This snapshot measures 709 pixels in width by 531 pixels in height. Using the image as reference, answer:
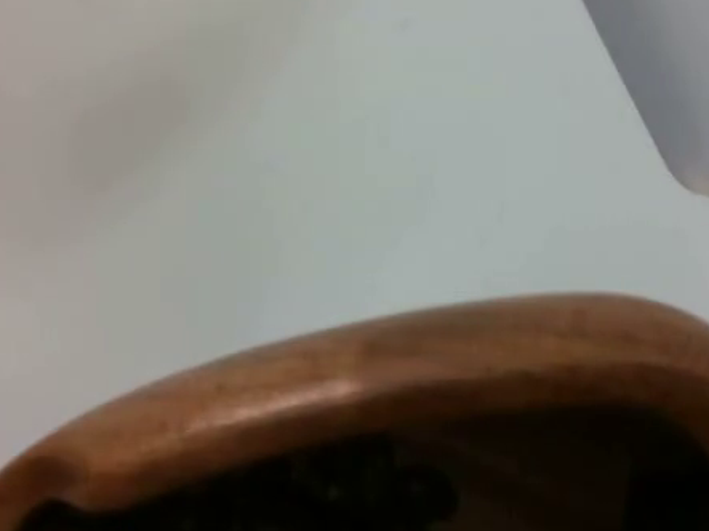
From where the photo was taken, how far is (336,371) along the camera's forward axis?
107 millimetres

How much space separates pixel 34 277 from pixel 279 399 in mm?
263

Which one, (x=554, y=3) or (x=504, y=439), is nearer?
(x=504, y=439)

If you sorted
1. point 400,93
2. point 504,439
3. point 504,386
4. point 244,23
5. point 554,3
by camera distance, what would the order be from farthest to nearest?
point 554,3, point 400,93, point 244,23, point 504,439, point 504,386

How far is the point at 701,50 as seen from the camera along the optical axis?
0.518m

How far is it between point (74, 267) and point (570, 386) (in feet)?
0.923

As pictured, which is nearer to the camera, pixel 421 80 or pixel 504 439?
pixel 504 439

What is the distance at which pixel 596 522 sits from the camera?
0.126m

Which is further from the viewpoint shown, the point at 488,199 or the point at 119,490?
the point at 488,199

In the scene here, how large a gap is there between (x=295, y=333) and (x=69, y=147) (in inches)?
4.68

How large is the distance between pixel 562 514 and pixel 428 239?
0.330 metres

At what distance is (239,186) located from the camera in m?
0.396

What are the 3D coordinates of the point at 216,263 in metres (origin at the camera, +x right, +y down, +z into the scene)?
(-0.055, -0.001, 0.389)

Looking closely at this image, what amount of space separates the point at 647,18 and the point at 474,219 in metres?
0.160

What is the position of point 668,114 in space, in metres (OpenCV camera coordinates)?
(0.181, -0.087, 0.565)

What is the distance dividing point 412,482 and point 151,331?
25.8 cm

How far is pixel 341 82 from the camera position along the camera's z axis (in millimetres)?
427

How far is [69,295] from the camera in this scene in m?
0.355

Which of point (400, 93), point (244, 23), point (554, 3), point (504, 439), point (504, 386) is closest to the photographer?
point (504, 386)

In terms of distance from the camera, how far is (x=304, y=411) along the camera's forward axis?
0.106 m

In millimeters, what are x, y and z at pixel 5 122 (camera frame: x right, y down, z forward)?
(-121, -50, 342)

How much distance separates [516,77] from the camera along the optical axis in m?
0.490

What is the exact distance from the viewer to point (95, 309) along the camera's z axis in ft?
1.180
